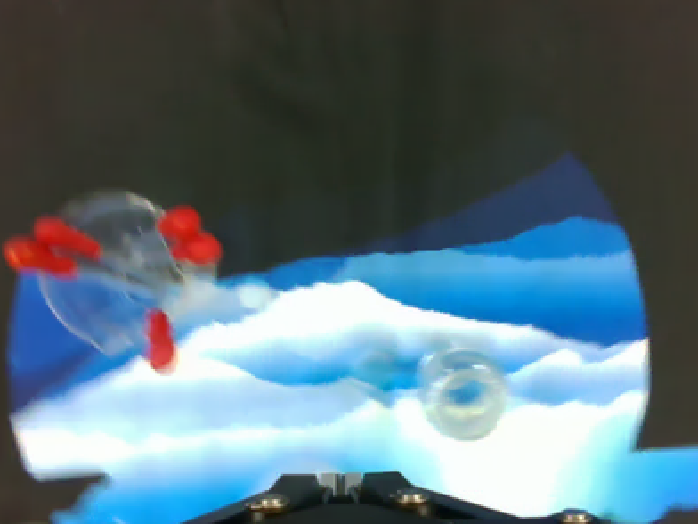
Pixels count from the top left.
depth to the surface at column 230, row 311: 46.4 cm
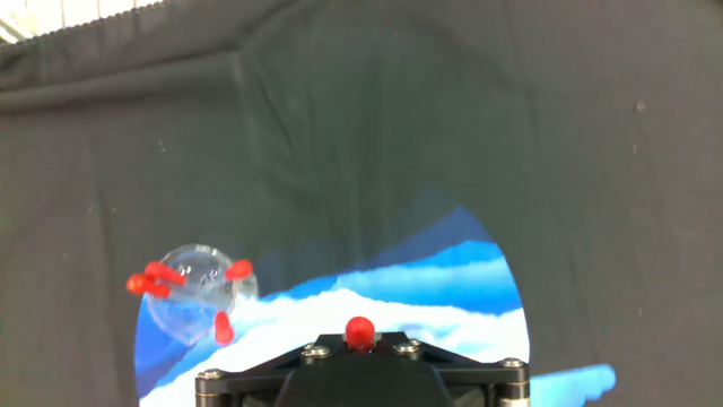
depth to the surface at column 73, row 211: 50.7 cm
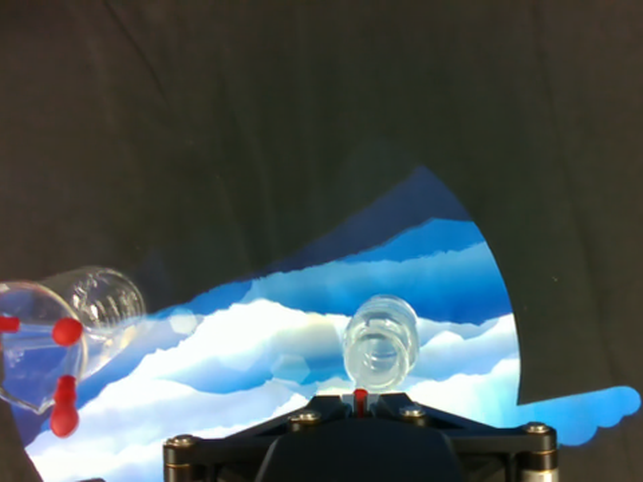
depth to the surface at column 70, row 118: 42.5 cm
